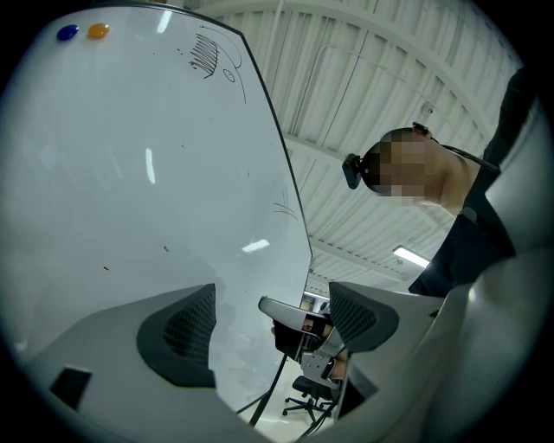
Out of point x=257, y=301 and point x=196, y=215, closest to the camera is point x=196, y=215.
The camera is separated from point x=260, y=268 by 0.311 meters.
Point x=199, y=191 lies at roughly 0.165 meters from the camera.
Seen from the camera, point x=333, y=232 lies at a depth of 2.100 meters.
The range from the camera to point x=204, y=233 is 0.179 meters.
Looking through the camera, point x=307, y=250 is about 0.711 meters away.
